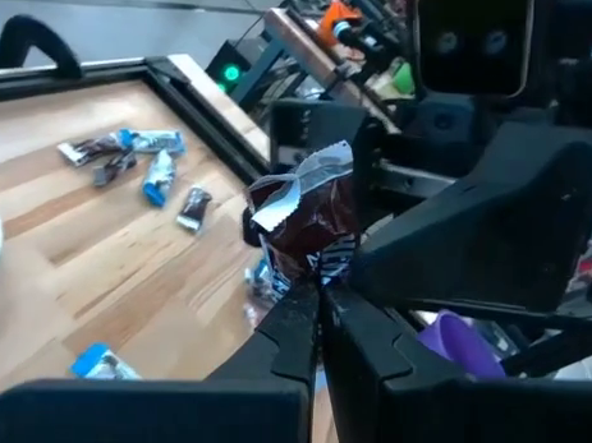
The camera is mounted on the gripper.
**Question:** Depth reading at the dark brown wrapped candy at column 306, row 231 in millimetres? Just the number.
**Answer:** 110

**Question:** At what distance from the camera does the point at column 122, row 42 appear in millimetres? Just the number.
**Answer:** 2452

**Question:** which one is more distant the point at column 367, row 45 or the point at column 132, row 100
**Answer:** point at column 367, row 45

